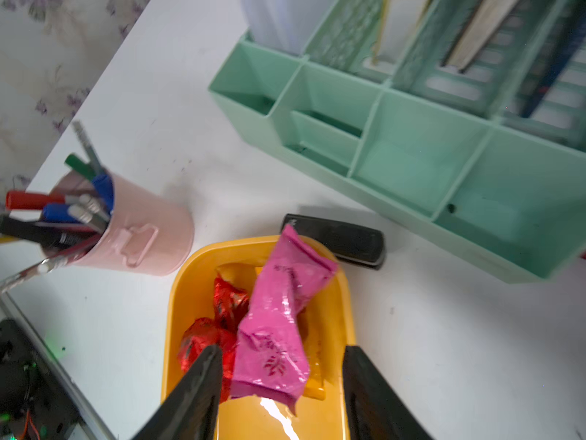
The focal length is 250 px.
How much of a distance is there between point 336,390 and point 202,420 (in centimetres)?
18.1

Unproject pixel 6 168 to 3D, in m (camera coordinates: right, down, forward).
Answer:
(-0.532, -0.088, 0.415)

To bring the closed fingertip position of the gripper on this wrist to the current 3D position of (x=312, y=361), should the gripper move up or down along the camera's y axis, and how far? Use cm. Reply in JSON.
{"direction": "down", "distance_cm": 6.9}

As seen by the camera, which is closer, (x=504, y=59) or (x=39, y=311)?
(x=504, y=59)

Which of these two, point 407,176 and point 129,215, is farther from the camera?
point 407,176

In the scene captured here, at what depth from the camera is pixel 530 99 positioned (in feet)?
0.818

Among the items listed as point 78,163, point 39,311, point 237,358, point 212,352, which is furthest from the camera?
point 39,311

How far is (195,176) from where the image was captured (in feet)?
1.065

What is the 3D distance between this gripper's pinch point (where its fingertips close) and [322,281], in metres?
0.092

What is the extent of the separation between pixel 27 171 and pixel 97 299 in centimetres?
34.8

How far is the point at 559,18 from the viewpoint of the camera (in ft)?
0.770

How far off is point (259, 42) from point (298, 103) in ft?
0.285

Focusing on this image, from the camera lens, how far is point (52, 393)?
281 millimetres

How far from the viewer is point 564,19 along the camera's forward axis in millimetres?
232

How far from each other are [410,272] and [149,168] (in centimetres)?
35.6

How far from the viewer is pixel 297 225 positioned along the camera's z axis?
25.0 centimetres

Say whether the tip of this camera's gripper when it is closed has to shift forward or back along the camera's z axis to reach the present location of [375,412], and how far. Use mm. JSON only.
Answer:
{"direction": "back", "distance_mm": 24}

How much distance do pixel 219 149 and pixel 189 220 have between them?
0.098 m

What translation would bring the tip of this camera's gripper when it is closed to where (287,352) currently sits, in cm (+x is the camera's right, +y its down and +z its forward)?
(0.2, 3.8, 8.1)

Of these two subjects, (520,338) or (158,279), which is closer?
(520,338)

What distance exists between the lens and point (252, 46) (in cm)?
26.4

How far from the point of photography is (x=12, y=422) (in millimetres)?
275

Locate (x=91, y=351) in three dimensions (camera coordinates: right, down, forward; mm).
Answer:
(-256, 155, 293)

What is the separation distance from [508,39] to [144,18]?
1.823 ft

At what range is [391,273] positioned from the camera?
249mm

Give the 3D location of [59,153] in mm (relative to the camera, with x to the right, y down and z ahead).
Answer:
(-412, -109, 400)

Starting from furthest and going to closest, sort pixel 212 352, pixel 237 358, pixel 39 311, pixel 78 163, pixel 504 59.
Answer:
1. pixel 39 311
2. pixel 504 59
3. pixel 78 163
4. pixel 237 358
5. pixel 212 352
